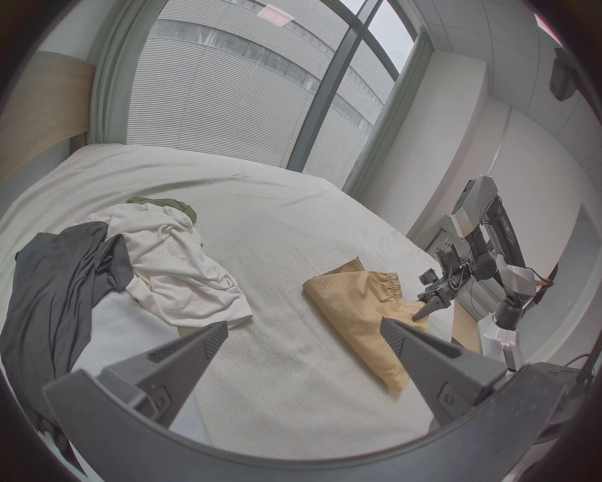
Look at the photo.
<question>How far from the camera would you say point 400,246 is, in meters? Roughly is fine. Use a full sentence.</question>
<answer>Along the camera's viewing axis, point 400,246 is 0.80 m out.</answer>
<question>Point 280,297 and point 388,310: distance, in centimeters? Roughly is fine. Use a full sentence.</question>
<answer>The direct distance between point 280,297 and point 388,310 works out to 23 cm.</answer>
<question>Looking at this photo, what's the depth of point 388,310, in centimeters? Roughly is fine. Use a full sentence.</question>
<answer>Measured from the camera, point 388,310 is 31 cm away.</answer>
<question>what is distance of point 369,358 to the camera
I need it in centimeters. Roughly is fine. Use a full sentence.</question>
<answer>The camera sees point 369,358 at a depth of 21 cm.</answer>
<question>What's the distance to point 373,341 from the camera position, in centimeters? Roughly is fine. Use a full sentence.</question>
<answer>In camera coordinates, point 373,341 has a depth of 21 cm.</answer>
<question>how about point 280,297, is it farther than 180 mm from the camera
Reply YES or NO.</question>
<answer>YES</answer>
